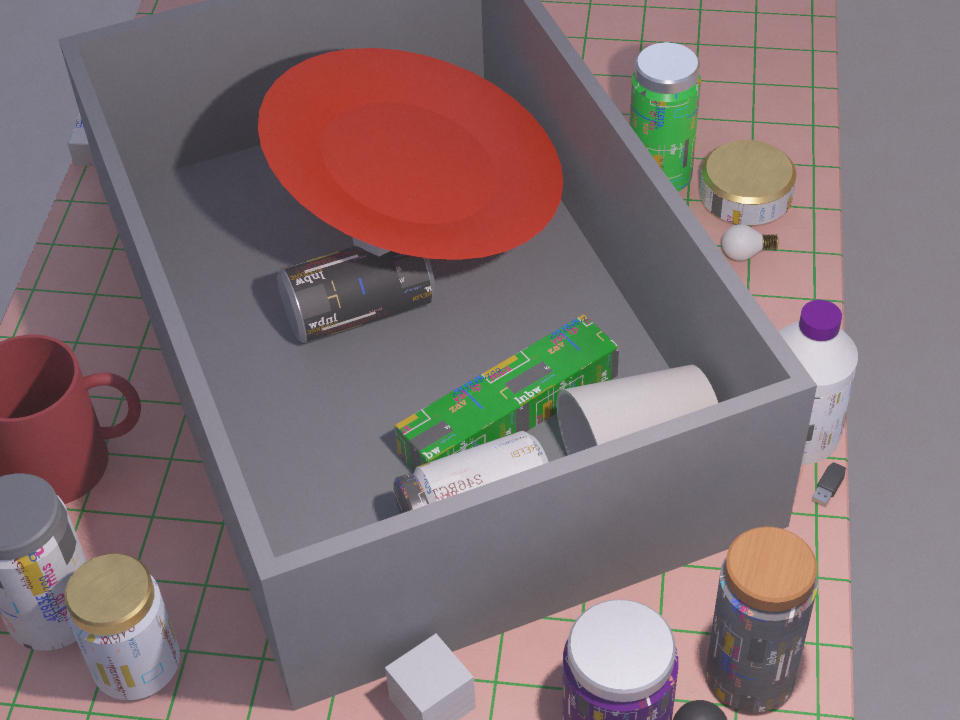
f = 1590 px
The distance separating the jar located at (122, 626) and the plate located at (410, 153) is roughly 48.9 cm.
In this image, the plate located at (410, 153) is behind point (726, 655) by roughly 27.6 cm.
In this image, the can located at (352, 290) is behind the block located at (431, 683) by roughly 22.6 cm.
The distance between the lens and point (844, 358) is 118.6 cm.
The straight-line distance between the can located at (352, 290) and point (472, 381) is 13.3 cm.
